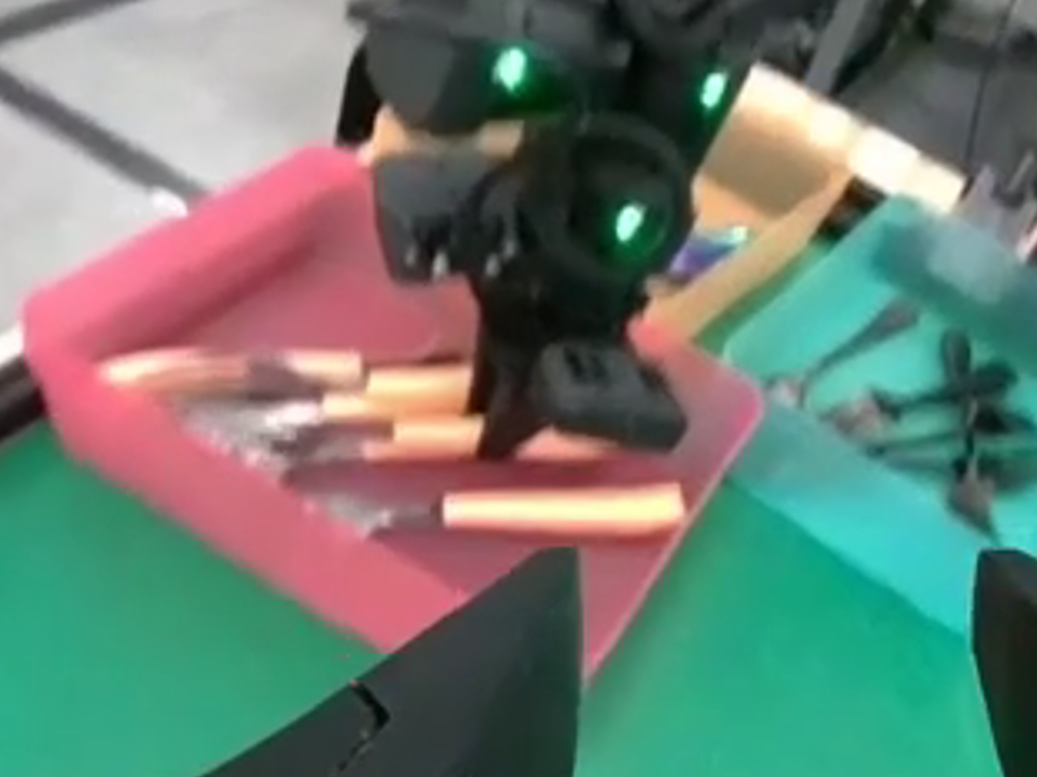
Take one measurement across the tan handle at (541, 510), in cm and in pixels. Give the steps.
Physical size ≈ 11.0 cm
Edges: (441, 510), (685, 510)
Size in the image = 685 - 441 = 244 px
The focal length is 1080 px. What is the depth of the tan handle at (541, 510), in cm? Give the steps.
Distance = focal length * physical size / size in the image = 1080 * 11.0 / 244 = 48.7 cm
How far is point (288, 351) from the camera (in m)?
0.507
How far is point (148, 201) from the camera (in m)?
1.784
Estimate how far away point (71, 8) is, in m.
2.086
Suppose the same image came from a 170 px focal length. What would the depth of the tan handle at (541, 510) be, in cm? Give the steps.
Distance = focal length * physical size / size in the image = 170 * 11.0 / 244 = 7.7 cm
